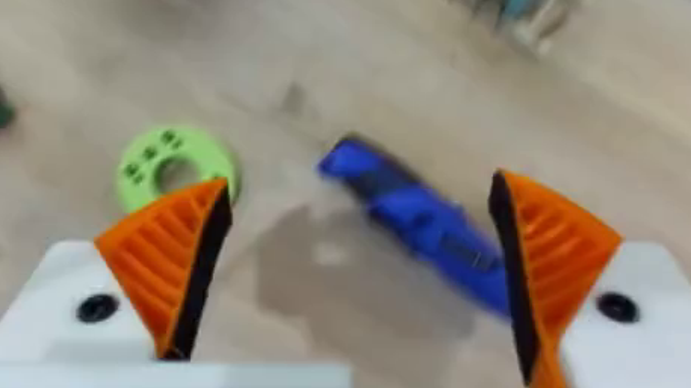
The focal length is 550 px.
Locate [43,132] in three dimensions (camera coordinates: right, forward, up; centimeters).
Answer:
(-24.2, 43.9, 5.0)

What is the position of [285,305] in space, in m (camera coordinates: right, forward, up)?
(-0.049, 0.452, -0.090)

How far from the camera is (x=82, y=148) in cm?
44.2

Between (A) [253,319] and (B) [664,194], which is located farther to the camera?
(B) [664,194]

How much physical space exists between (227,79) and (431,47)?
18.0 cm

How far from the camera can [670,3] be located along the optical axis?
20.27 inches

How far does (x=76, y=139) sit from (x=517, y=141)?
0.371 meters

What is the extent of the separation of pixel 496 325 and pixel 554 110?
19.5cm

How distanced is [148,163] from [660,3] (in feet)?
1.587

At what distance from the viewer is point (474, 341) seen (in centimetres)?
46.7

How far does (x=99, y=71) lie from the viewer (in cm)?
44.7

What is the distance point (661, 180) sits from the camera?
49.8cm

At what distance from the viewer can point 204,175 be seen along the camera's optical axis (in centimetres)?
43.3

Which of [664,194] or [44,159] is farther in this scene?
[664,194]

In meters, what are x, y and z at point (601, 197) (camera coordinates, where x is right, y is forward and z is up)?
(0.226, 0.490, -0.002)

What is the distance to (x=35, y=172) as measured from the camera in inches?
17.18

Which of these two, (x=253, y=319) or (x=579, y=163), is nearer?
(x=253, y=319)

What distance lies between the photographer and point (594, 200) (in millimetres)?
490

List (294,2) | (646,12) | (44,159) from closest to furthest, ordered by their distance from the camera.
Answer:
(44,159)
(294,2)
(646,12)

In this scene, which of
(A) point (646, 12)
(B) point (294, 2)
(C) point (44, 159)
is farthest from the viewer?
(A) point (646, 12)

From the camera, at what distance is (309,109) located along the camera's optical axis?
46.5 centimetres

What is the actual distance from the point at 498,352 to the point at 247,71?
12.43 inches

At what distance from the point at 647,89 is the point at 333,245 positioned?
323 mm
